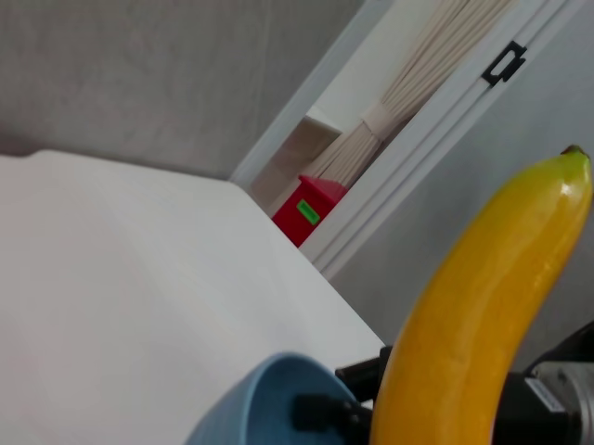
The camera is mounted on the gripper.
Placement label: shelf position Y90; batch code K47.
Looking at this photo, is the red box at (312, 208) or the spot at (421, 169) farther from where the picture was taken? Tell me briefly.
the red box at (312, 208)
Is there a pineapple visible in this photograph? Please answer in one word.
No
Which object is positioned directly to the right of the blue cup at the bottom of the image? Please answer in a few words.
A yellow banana
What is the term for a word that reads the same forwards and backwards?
Such a word is called a palindrome.
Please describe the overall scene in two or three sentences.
A tilted view shows a white surface with a blue cup at the bottom and a large yellow fruit held close to the camera by a black gripper. In the background, a red object with a green label sits near a bundle of long, pale strips beside a white frame. Plain grey surfaces fill the rest of the background.
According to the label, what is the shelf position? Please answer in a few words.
Shelf position Y90
